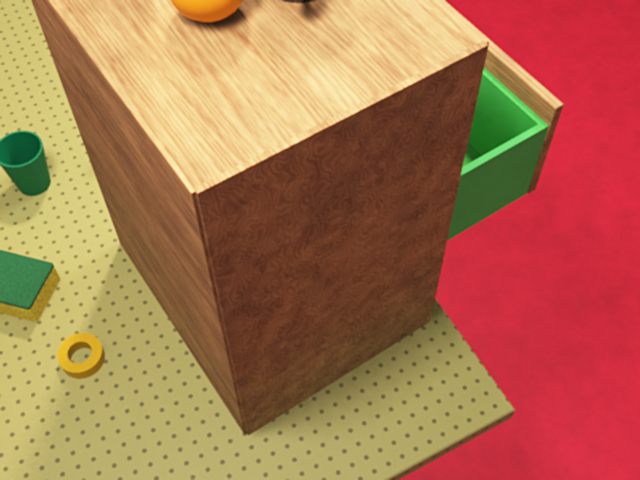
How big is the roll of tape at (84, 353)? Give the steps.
True span ≈ 5.6 cm
Edge pixels: (61, 365), (101, 345)
Apparent span = √((101 − 61)² + (365 − 345)²) = 45 px
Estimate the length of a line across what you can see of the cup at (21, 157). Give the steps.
True span ≈ 9.7 cm
Edge pixels: (16, 131), (30, 195)
Apparent span = √((30 − 16)² + (195 − 131)²) = 66 px
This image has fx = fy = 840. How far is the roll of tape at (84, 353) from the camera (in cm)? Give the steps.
Depth = focal length × true span ÷ apparent span = 840 × 5.6 ÷ 45 = 104.5 cm
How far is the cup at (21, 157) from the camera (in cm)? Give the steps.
Depth = focal length × true span ÷ apparent span = 840 × 9.7 ÷ 66 = 123.5 cm
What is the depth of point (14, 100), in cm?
137.3
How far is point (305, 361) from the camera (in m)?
0.985
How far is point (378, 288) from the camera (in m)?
0.957
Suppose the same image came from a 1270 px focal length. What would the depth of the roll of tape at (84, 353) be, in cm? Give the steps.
Depth = focal length × true span ÷ apparent span = 1270 × 5.6 ÷ 45 = 158.0 cm
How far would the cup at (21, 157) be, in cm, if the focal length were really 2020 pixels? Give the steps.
Depth = focal length × true span ÷ apparent span = 2020 × 9.7 ÷ 66 = 296.9 cm
